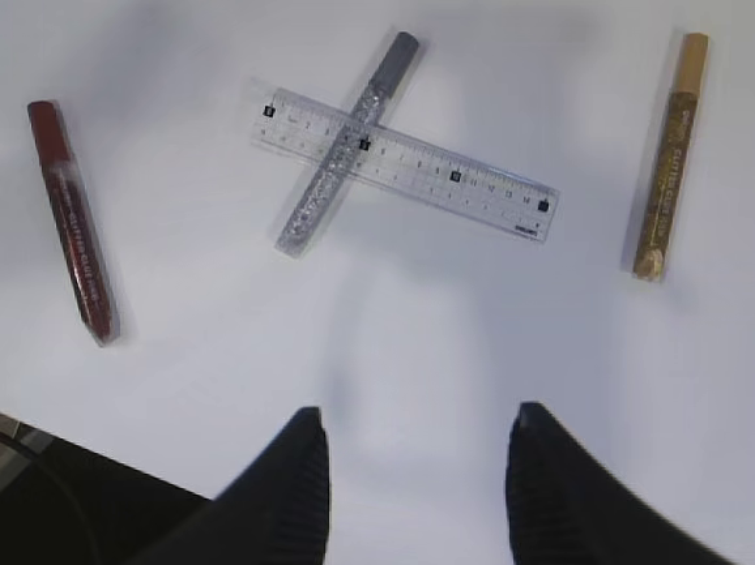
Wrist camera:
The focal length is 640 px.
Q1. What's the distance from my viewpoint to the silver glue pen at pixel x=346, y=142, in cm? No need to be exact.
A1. 34

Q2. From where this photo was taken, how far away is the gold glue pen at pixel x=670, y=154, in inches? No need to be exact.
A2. 13

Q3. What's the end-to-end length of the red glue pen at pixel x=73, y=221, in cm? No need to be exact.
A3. 13

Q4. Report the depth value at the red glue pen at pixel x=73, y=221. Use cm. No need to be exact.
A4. 33

